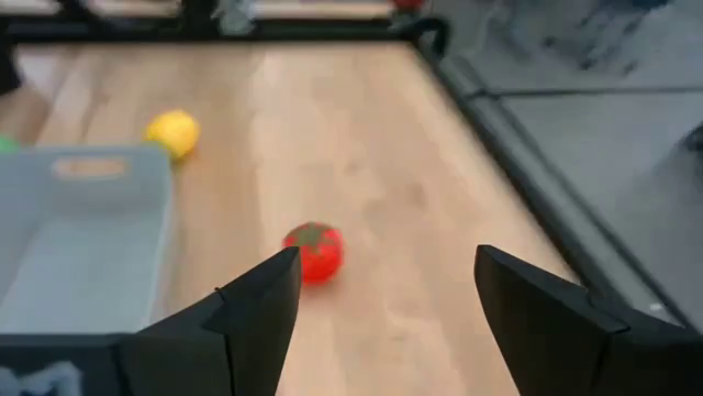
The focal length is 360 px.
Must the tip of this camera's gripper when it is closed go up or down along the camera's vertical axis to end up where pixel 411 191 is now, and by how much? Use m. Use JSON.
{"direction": "up", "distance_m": 0.029}

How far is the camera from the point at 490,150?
0.475m

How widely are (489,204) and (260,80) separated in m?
0.369

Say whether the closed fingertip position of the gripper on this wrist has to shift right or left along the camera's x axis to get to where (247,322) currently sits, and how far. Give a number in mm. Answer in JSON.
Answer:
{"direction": "left", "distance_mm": 30}

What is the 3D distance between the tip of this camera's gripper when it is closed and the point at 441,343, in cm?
22.1

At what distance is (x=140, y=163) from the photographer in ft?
0.996

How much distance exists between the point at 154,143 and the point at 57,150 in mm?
98

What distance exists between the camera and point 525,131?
2161 mm

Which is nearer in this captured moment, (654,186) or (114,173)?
(114,173)

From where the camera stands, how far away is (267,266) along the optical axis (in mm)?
88

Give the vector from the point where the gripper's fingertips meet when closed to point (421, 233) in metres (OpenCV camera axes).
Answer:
(0.061, 0.016, 0.263)

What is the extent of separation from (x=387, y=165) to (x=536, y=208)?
0.587 feet

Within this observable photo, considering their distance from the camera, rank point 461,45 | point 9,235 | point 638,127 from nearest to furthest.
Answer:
point 9,235 → point 638,127 → point 461,45

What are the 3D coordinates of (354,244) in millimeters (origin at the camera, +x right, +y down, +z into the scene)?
(1, 43, 352)

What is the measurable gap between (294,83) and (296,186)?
217 millimetres

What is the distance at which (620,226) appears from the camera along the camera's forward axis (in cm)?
173.0

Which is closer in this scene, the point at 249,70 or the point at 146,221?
the point at 146,221

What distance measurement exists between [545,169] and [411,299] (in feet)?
6.326

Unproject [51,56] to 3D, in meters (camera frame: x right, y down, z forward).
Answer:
(-0.437, -0.208, 0.509)

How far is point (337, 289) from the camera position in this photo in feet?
1.035

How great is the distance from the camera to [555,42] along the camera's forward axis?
3.123 m

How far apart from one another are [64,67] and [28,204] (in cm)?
31.9

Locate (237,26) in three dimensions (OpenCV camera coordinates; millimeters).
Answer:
(-192, -288, 587)

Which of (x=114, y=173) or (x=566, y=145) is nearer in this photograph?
(x=114, y=173)

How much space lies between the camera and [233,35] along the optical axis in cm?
59.1

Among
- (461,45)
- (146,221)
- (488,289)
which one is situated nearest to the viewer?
(488,289)

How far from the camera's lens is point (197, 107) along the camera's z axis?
473 mm
